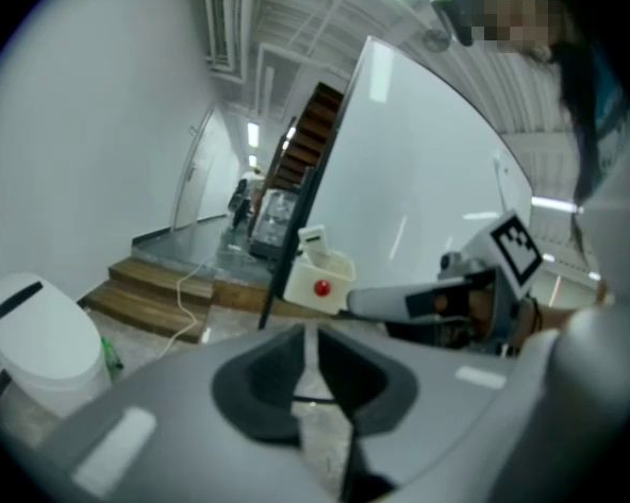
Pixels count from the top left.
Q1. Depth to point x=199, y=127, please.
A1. about 160.9 centimetres

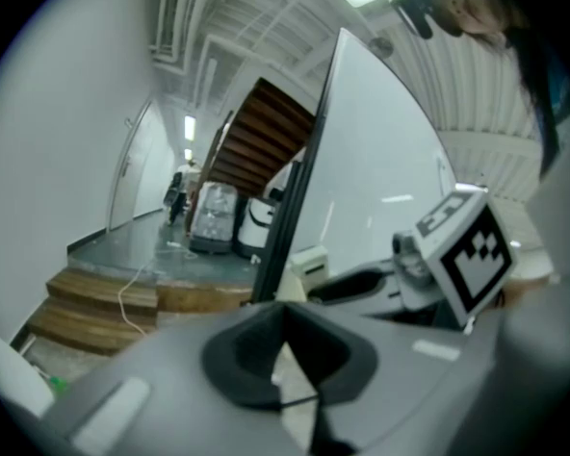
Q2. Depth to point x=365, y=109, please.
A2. about 26.5 centimetres

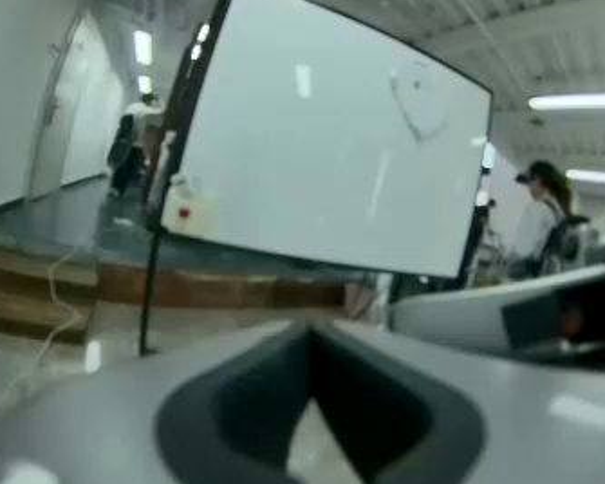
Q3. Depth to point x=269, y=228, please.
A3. about 87.4 centimetres

